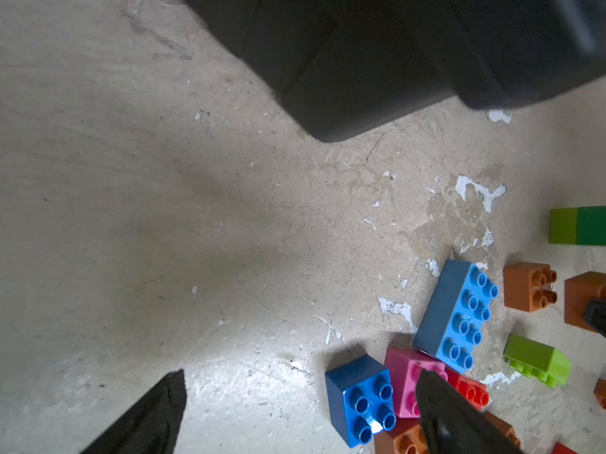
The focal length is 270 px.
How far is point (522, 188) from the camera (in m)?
0.235
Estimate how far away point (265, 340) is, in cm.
14.2
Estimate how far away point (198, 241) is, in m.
0.127
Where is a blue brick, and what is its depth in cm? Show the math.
Location: (359, 387)
Edge pixels: (329, 405), (392, 396)
Size in the image = sqrt((392 - 329)**2 + (405 - 396)**2) = 64 px
Actual size ~ 3.6 cm
Depth = focal length * actual size / size in the image = 270 * 3.6 / 64 = 15.2 cm
